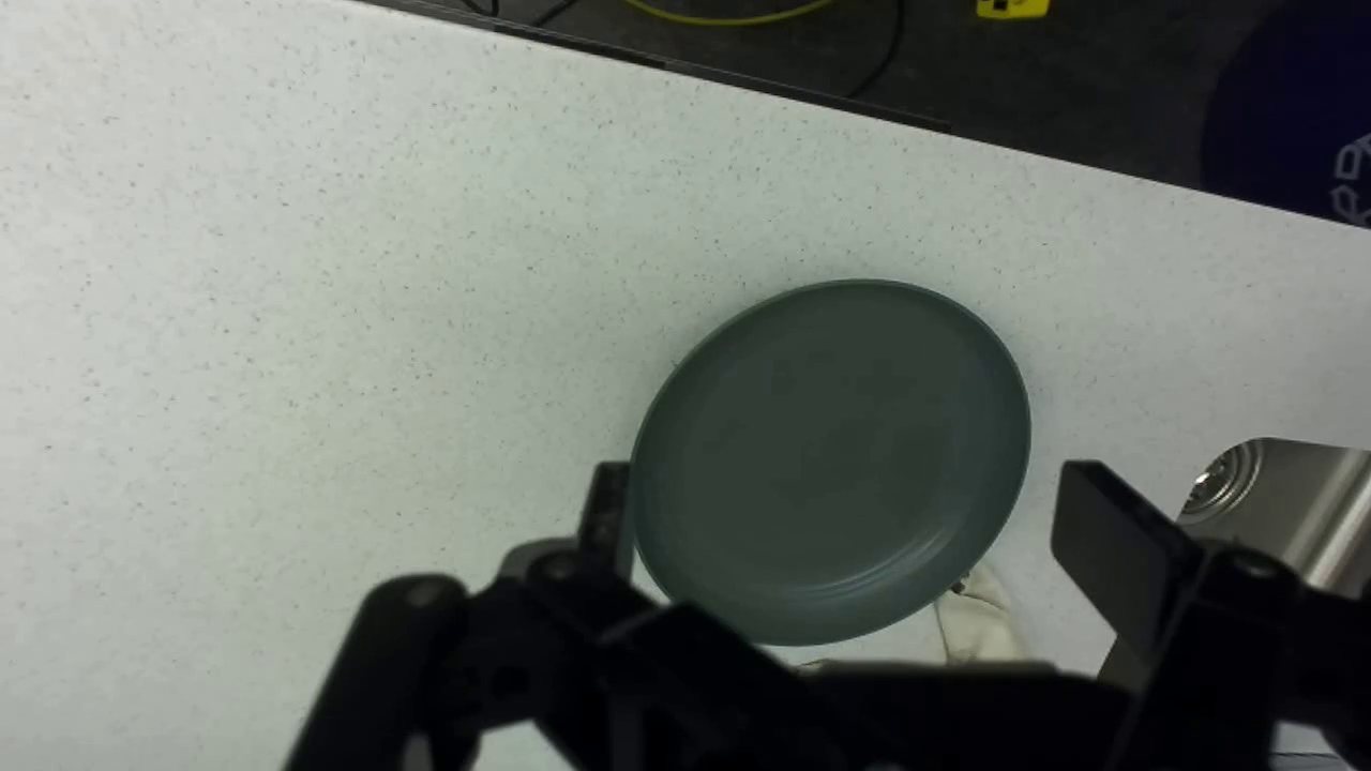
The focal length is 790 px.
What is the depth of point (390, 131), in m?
0.39
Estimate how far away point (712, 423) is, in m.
0.48
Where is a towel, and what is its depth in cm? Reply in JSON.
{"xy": [977, 626], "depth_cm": 56.8}
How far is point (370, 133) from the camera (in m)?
0.39
